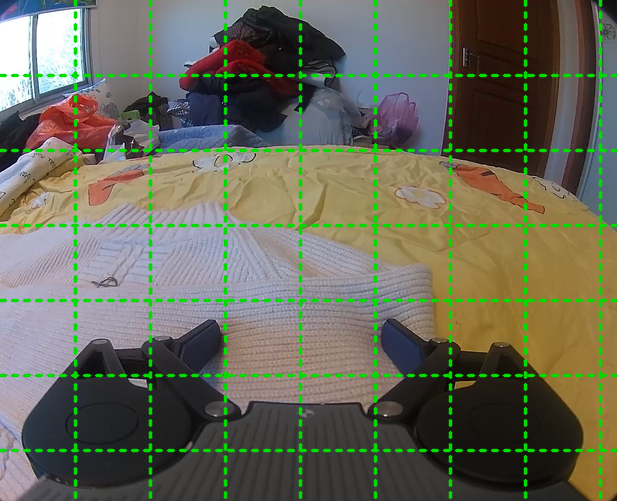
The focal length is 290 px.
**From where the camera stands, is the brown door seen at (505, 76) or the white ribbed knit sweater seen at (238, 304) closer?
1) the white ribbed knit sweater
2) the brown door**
1) the white ribbed knit sweater

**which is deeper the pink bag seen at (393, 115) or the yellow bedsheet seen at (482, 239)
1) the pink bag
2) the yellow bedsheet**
1) the pink bag

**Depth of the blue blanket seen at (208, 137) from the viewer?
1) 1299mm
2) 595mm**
2) 595mm

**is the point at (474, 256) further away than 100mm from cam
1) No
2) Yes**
2) Yes

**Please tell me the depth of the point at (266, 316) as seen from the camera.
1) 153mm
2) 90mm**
1) 153mm

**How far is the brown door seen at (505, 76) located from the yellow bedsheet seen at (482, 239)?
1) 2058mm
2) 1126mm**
1) 2058mm

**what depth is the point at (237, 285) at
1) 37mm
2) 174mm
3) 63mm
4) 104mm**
2) 174mm

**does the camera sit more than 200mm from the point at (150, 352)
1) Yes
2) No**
2) No

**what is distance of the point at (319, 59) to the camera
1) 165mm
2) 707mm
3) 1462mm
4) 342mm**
3) 1462mm

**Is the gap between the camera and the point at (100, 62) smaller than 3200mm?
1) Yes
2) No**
1) Yes

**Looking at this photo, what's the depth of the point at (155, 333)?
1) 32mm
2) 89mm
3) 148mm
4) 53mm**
3) 148mm

